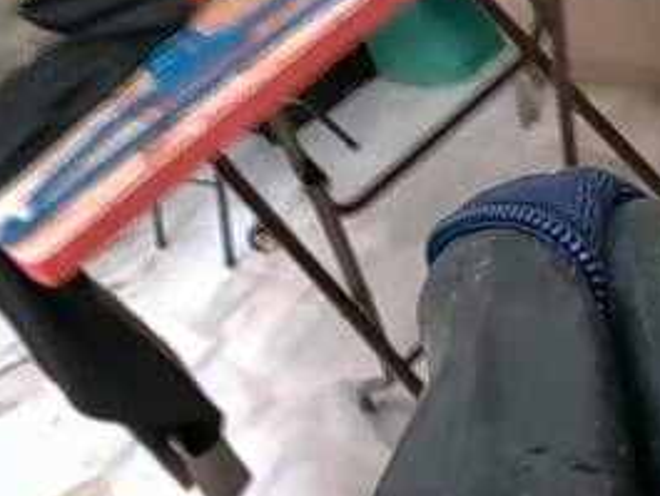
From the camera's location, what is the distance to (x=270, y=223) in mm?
1173

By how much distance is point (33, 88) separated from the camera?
93.5 centimetres

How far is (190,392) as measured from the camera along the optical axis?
97.9 centimetres

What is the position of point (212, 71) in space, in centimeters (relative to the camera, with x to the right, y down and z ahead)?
(-8.5, -13.2, 78.9)

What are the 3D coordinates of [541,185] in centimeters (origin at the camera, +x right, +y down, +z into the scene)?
(2.1, -0.6, 9.7)

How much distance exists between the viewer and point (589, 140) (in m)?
1.713

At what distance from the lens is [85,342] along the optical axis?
925mm

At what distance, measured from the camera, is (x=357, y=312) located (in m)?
1.163

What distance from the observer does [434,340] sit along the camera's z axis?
0.243ft

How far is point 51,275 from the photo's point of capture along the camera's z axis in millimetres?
689

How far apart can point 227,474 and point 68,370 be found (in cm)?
34.0

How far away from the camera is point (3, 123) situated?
0.927m

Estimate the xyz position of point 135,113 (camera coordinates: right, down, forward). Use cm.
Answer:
(-14.6, -10.2, 81.6)
